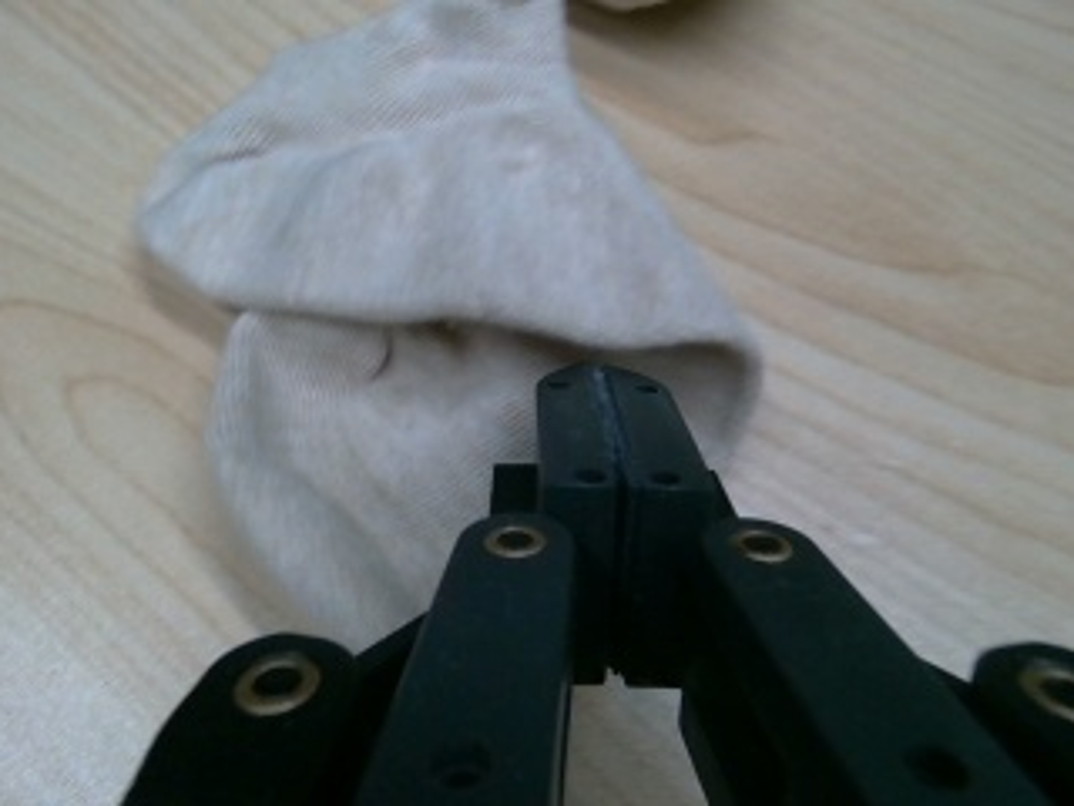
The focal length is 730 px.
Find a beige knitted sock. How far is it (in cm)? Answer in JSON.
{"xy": [404, 206], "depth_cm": 11.1}
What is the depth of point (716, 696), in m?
0.069
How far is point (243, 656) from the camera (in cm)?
6.0
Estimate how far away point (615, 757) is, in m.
0.097
